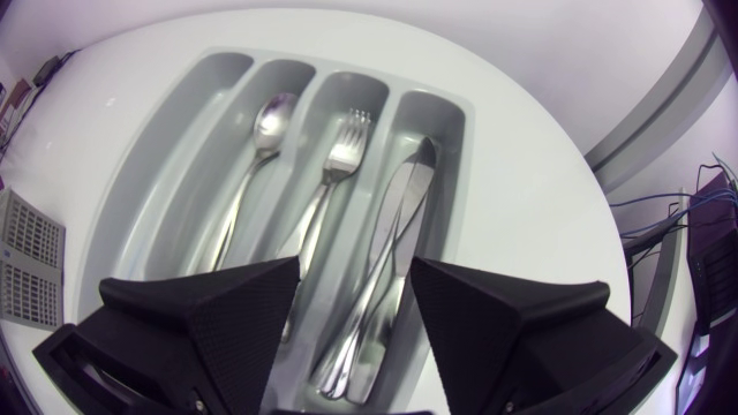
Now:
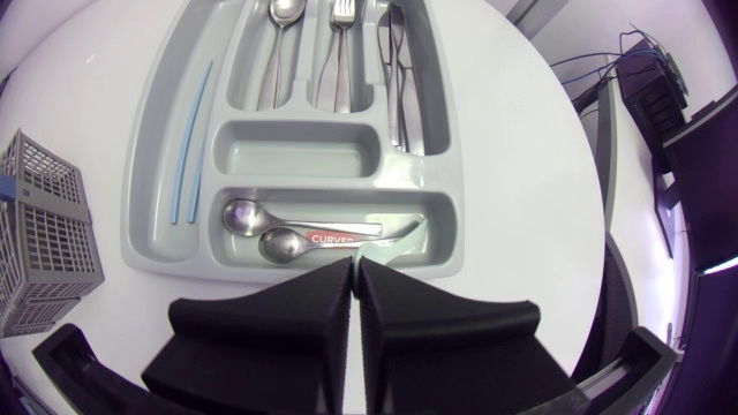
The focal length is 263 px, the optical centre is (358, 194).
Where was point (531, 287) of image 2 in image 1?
out of view
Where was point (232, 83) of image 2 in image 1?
[156, 254]
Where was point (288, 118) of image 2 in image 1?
hidden
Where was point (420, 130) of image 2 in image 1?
[375, 374]
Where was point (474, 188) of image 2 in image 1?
out of view
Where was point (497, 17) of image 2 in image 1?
[575, 162]
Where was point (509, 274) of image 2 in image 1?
out of view
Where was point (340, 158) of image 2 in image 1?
hidden
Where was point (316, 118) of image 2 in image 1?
hidden
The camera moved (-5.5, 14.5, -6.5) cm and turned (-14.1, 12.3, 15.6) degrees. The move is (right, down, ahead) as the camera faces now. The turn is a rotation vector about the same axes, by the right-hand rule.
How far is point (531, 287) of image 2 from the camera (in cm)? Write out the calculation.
In image 1: out of view, so can't triangulate
Estimated depth ≈ 23.8 cm
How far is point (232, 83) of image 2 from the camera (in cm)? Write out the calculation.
In image 1: (156, 254)
Lens distortion: too large to triangulate
Estimated depth ≈ 18.8 cm
